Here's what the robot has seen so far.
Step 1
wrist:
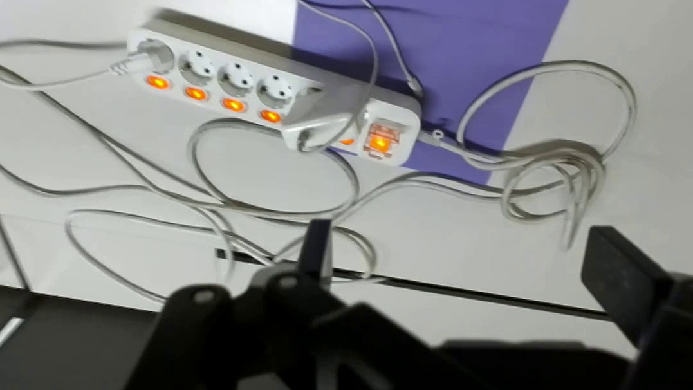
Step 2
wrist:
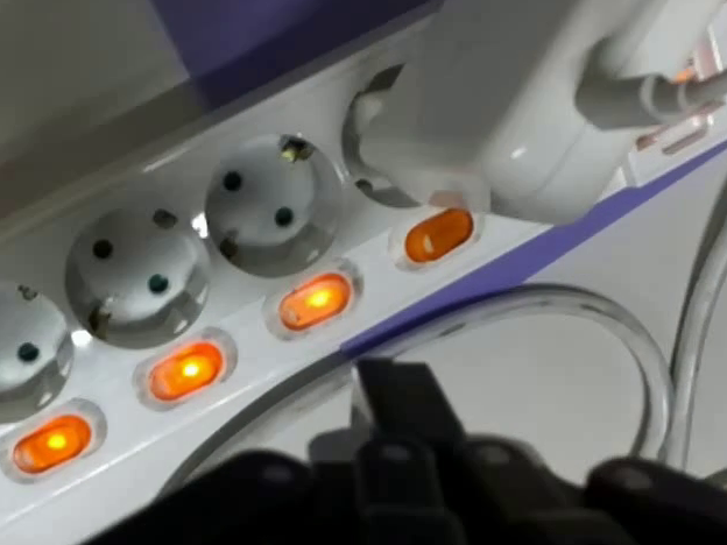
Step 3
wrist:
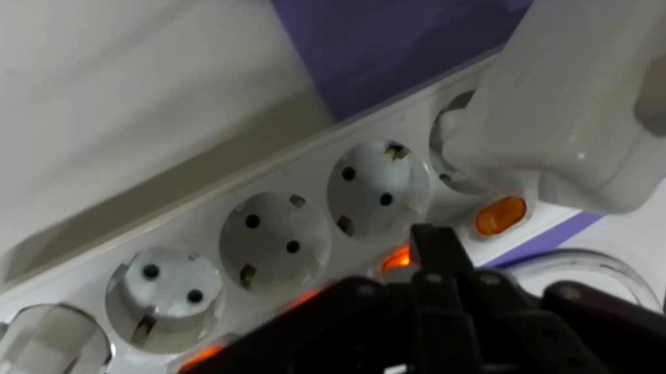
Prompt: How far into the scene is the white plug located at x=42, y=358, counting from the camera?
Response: 14.9 cm

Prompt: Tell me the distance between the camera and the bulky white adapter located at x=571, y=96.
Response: 11.8 cm

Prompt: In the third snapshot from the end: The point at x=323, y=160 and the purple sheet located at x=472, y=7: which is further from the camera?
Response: The point at x=323, y=160

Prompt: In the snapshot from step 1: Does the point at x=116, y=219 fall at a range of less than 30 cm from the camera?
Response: No

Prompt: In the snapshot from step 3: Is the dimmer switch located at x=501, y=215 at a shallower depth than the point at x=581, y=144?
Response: No

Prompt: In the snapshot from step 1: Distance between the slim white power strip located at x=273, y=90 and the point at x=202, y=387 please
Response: 45.8 cm

